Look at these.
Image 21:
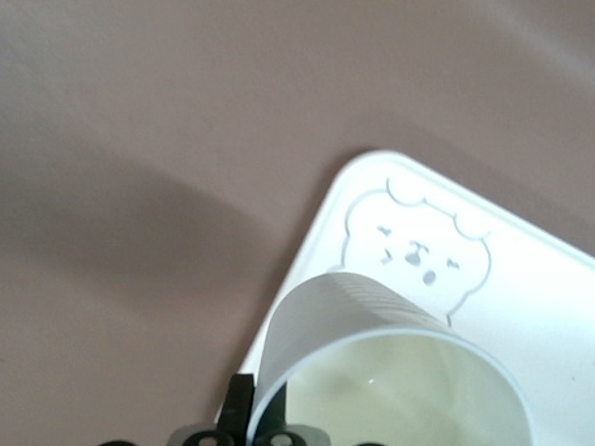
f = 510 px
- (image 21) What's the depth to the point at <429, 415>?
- about 17.8 cm
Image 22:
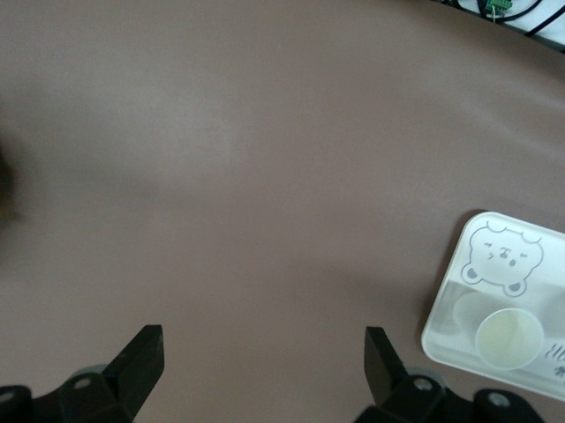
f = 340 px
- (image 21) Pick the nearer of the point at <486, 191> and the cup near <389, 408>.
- the cup near <389, 408>
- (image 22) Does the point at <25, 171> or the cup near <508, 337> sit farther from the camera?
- the point at <25, 171>
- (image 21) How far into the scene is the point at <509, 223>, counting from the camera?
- about 32.2 cm
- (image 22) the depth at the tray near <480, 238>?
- about 45.8 cm
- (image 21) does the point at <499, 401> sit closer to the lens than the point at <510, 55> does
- yep
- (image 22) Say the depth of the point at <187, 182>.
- about 46.6 cm
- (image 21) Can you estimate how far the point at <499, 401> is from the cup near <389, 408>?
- about 6.1 cm
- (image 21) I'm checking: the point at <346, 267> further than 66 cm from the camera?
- nope
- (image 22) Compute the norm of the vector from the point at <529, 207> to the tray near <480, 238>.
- about 7.6 cm
